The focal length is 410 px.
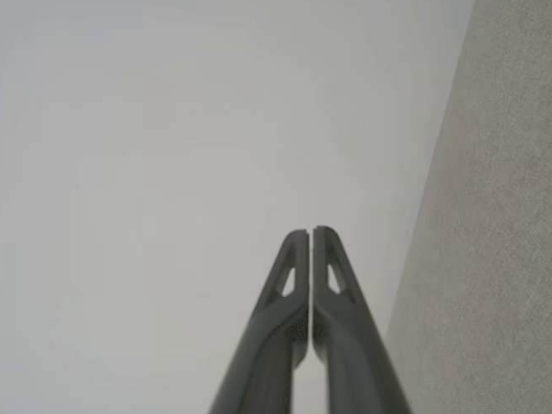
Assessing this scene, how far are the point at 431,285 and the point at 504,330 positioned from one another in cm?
14.2

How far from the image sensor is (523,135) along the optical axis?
23.9 cm

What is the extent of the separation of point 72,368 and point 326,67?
1.981ft

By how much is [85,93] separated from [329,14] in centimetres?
30.6

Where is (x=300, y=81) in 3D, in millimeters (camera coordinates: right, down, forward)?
(30, -153, 493)

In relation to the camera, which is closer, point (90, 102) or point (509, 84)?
point (509, 84)

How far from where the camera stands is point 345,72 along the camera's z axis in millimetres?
486

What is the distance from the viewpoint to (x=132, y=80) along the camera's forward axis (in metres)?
0.495

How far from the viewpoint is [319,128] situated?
52.1cm

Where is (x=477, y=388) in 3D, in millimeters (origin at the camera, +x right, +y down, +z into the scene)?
(141, 127, 291)

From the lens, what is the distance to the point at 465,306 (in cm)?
31.3

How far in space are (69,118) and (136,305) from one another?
0.969 feet

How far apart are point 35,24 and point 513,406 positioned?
1.867 feet

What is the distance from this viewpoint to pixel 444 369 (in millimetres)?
355

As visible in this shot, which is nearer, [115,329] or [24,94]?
[24,94]

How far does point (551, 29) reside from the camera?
213 mm

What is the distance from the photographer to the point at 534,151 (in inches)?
8.95

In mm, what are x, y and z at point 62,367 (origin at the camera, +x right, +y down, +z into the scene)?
(-334, 251, 689)

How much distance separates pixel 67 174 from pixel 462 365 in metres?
0.501

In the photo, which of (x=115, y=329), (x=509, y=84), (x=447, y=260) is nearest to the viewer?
(x=509, y=84)

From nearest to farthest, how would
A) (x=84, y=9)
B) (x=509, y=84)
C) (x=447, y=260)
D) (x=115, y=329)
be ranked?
(x=509, y=84) < (x=447, y=260) < (x=84, y=9) < (x=115, y=329)

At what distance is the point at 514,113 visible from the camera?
0.819 feet

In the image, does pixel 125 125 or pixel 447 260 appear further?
pixel 125 125
